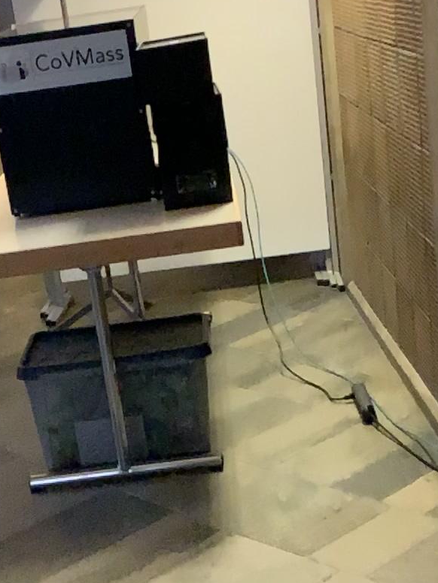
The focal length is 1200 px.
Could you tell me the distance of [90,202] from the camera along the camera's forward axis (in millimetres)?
3568

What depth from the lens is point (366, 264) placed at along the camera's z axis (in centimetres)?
455

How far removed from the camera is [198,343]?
3606 mm

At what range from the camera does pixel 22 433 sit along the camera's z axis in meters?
3.92

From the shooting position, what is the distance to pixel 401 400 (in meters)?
3.81

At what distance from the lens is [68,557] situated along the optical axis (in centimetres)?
302

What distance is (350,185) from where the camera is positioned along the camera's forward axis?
4549 mm
